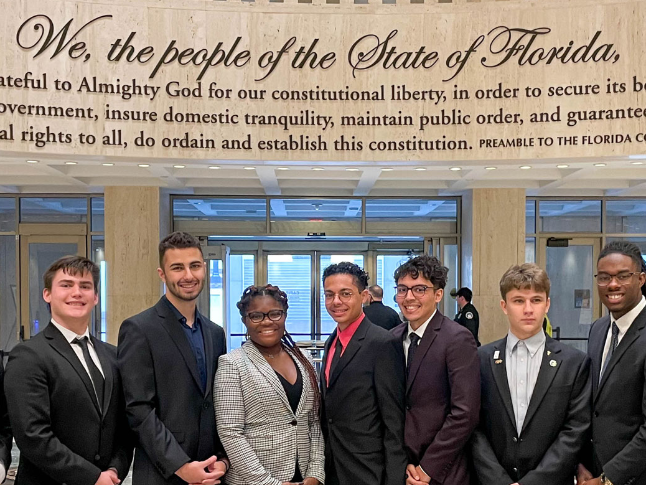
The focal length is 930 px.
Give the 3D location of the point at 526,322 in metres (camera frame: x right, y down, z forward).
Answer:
(0.83, 0.33, 3.75)

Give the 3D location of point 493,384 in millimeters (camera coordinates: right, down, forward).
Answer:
(713, 595, 3835)

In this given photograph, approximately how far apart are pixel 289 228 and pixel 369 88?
6552 millimetres

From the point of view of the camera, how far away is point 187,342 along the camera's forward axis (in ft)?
12.3

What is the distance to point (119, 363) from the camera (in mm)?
3689

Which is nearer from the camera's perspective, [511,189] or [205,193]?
[511,189]

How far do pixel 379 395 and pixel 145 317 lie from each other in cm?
101

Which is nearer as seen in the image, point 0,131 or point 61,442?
point 61,442

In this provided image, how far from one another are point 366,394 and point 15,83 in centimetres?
591

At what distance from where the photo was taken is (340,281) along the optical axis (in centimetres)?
385

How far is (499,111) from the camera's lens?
8782 mm

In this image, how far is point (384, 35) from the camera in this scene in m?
8.80

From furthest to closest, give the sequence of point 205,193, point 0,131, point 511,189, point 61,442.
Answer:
point 205,193, point 511,189, point 0,131, point 61,442

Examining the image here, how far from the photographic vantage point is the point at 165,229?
1421 centimetres

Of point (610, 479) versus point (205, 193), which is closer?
point (610, 479)

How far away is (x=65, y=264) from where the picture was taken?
3.68 meters

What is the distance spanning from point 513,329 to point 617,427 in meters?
0.57

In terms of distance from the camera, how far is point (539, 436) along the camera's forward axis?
3710mm

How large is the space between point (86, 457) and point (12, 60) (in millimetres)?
5831

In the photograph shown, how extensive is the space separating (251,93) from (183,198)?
6.36 meters

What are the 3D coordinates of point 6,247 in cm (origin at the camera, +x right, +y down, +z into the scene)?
(-514, 9, 1519)

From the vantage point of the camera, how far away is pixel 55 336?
3.57 metres

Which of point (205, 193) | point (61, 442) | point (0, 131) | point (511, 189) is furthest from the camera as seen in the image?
point (205, 193)
